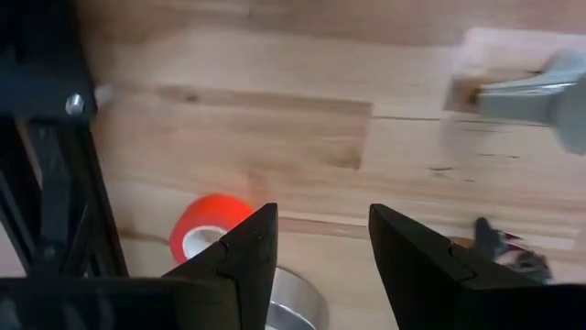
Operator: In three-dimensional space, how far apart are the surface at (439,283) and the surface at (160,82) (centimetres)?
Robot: Roughly 17.4 cm
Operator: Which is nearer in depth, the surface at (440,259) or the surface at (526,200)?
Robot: The surface at (440,259)
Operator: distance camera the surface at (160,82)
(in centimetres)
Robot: Roughly 17.4 cm
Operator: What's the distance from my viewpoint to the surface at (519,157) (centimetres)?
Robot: Roughly 17.6 cm
